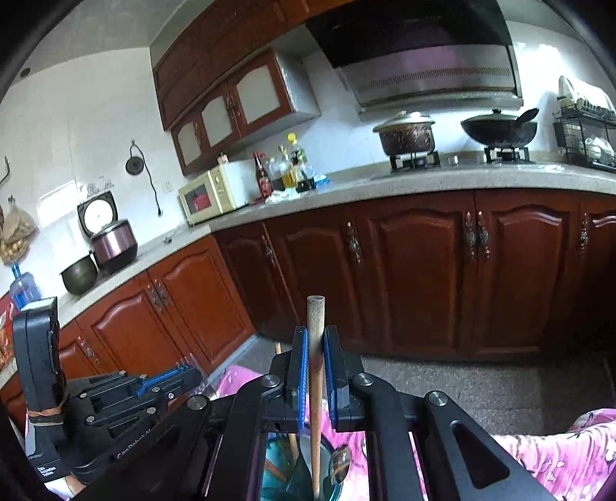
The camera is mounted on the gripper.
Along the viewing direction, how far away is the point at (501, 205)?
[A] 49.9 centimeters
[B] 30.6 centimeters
A
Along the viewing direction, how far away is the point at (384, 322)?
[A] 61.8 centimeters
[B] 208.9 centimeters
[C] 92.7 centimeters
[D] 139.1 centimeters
C
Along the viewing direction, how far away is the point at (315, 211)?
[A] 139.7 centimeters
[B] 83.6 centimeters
B
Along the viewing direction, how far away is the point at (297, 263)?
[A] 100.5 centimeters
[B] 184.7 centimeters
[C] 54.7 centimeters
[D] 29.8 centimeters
A
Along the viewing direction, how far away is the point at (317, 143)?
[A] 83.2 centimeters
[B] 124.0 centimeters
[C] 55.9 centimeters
B
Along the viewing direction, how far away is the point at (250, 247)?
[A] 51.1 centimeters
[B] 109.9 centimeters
B
